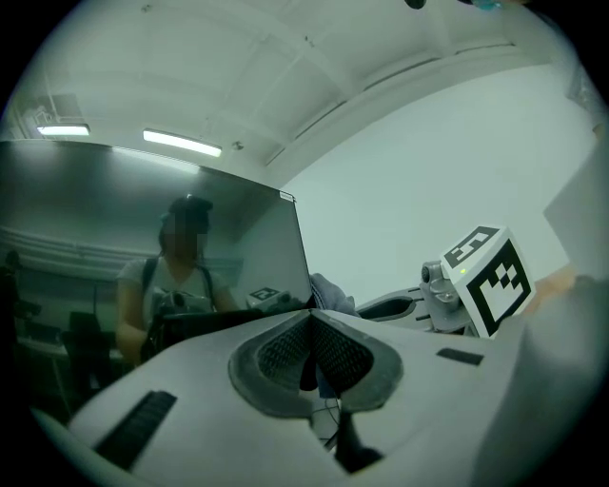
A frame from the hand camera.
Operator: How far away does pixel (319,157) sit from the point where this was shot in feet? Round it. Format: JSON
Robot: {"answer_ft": 7}
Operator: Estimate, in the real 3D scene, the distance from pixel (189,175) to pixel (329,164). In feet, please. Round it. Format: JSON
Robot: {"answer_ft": 6}
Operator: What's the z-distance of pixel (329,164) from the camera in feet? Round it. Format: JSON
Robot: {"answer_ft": 6}
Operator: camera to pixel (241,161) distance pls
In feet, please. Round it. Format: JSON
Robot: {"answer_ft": 9}
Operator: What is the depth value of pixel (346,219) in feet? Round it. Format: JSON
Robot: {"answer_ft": 5}
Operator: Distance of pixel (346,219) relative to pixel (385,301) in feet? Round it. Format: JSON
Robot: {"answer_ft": 5}
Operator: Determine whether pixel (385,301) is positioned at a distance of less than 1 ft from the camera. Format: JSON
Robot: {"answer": true}
